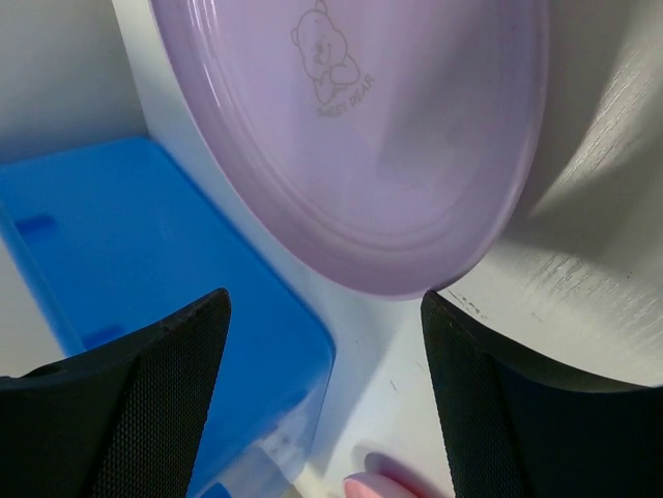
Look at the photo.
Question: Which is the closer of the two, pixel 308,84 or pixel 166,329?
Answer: pixel 166,329

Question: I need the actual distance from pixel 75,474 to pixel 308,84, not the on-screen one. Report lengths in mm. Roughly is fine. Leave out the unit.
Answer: 161

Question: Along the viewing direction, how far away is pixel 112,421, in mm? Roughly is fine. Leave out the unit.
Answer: 73

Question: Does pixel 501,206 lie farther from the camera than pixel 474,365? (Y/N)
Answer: Y.

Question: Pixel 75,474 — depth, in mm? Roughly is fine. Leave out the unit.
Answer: 67

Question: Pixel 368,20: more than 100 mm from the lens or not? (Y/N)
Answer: Y.

